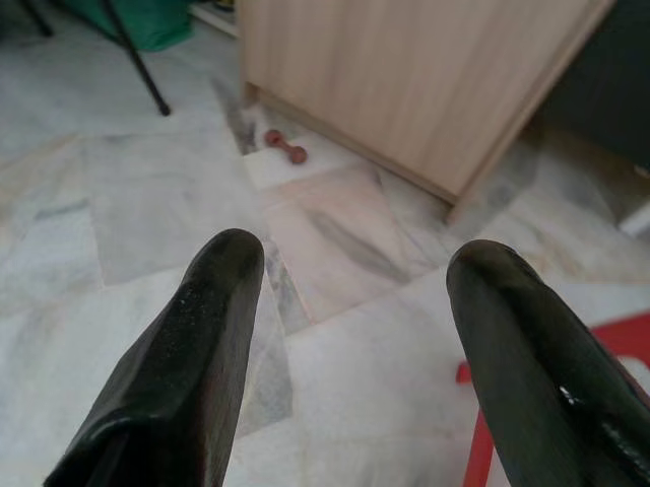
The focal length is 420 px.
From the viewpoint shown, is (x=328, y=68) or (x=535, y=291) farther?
(x=328, y=68)

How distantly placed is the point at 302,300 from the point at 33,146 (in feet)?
2.147

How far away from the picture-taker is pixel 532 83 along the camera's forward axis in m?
0.606

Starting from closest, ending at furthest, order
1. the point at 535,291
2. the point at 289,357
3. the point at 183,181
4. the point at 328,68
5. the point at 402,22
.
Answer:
the point at 535,291 → the point at 402,22 → the point at 289,357 → the point at 328,68 → the point at 183,181

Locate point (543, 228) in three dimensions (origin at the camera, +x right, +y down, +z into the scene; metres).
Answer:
(0.491, -0.028, 0.937)

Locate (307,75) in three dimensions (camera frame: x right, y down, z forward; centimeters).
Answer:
(-4.2, -33.1, 82.6)

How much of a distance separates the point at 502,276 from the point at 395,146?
2.575 feet

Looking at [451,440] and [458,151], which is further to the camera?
[458,151]

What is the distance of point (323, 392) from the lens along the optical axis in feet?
2.254

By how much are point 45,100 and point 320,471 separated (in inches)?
37.71

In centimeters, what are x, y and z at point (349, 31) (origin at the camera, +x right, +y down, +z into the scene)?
(3.7, -35.7, 70.3)

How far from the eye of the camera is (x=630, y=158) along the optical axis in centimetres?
76.5

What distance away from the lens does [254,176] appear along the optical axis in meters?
0.899

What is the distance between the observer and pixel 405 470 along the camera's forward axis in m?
0.644

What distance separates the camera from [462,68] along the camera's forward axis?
25.39 inches

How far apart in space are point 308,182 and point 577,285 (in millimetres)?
615

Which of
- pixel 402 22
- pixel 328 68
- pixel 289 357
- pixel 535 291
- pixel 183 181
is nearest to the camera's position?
pixel 535 291

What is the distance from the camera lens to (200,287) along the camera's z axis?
0.073 meters

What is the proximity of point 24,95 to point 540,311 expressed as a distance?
1161 millimetres

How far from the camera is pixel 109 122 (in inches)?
36.09

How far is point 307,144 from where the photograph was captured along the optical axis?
96.6 centimetres

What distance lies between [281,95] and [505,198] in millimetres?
565

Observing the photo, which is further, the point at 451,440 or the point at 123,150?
the point at 123,150
